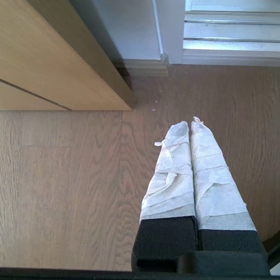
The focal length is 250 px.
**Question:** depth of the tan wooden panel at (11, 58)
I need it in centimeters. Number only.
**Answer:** 30.8

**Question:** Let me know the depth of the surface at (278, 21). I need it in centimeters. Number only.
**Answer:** 54.8

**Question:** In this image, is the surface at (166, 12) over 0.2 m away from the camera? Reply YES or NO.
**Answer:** YES

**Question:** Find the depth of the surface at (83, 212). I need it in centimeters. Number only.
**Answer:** 64.7

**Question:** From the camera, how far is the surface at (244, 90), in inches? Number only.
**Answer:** 24.2

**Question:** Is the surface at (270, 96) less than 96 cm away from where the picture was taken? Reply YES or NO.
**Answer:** YES

